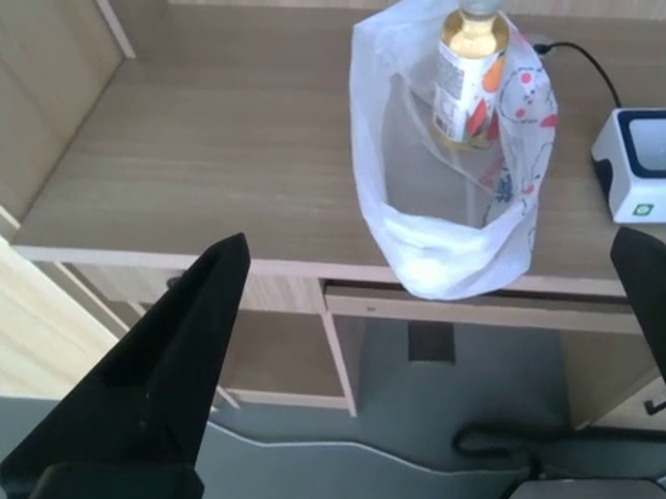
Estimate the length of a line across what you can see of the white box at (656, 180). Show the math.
Real span ≈ 12.0 cm
Edges: (656, 109), (656, 221)
Span in pixels = 221 - 109 = 112 px
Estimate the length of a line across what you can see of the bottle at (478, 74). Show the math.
Real span ≈ 6.5 cm
Edges: (438, 69), (501, 77)
Span in pixels = √((501 - 438)² + (77 - 69)²) = 64 px
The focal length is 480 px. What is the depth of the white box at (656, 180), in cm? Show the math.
Distance = focal length · real span / span in pixels = 480 · 12.0 / 112 = 51.4 cm
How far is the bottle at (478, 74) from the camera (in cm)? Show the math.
Distance = focal length · real span / span in pixels = 480 · 6.5 / 64 = 48.8 cm
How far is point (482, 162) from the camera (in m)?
0.55
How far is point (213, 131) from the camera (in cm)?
58.6
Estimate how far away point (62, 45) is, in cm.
55.7
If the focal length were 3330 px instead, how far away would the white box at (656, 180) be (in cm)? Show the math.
Distance = focal length · real span / span in pixels = 3330 · 12.0 / 112 = 356.8 cm
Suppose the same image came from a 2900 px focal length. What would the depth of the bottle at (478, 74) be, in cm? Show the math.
Distance = focal length · real span / span in pixels = 2900 · 6.5 / 64 = 294.5 cm
